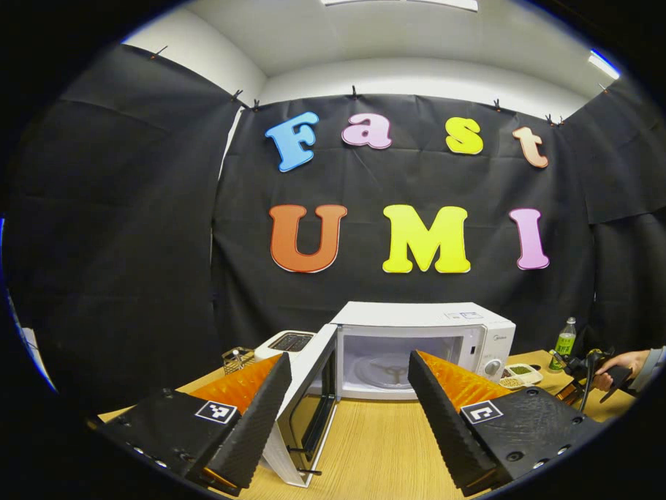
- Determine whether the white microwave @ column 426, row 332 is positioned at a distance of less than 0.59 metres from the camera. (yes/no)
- yes
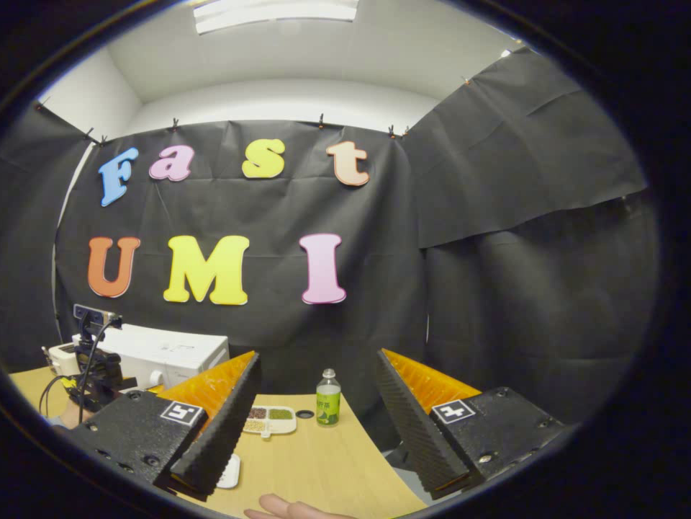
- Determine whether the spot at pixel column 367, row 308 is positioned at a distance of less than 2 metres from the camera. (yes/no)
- yes
